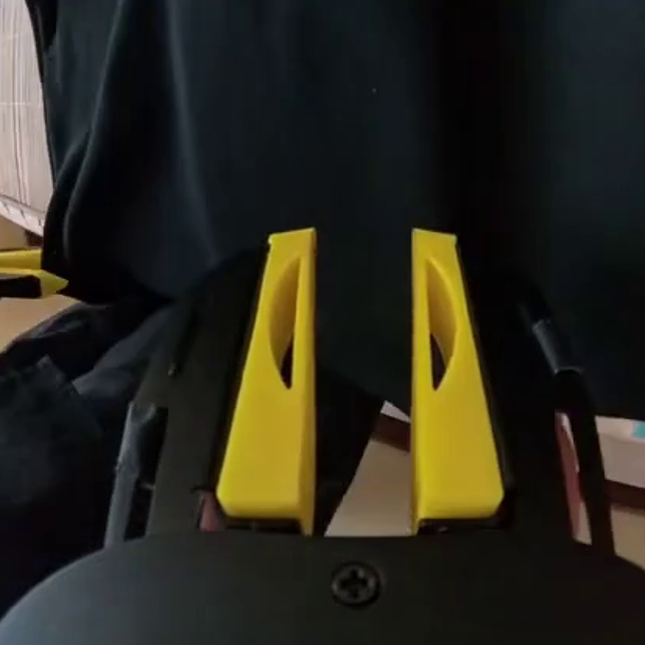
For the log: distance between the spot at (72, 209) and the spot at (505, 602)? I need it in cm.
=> Somewhere around 48.2 cm.
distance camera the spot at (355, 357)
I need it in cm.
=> That's 30.9 cm.
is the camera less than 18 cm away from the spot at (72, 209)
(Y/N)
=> N.
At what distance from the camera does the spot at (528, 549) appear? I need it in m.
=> About 0.050 m.
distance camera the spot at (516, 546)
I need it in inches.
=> It's roughly 2.0 in from the lens.
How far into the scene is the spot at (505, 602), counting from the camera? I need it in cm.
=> Somewhere near 4.6 cm.
